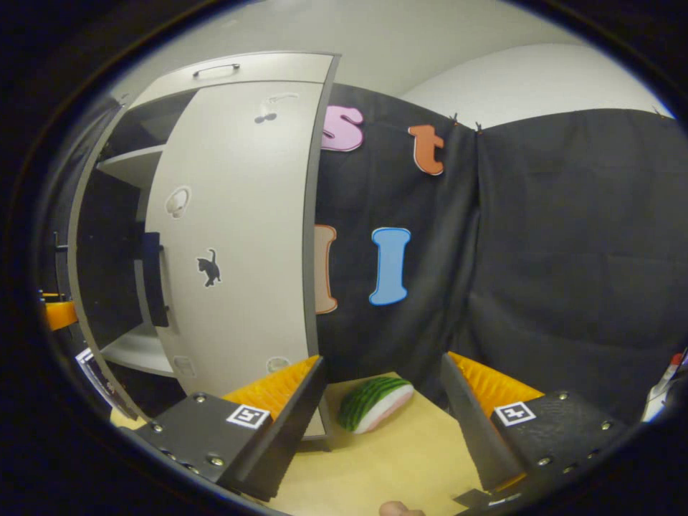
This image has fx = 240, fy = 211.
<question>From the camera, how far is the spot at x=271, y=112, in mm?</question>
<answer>295 mm</answer>
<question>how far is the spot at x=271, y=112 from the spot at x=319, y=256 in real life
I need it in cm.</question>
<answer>51.0 cm</answer>
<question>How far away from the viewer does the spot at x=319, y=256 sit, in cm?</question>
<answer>72.7 cm</answer>
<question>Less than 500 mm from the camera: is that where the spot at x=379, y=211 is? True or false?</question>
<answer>false</answer>
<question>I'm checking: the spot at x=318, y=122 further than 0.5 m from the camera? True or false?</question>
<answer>false</answer>
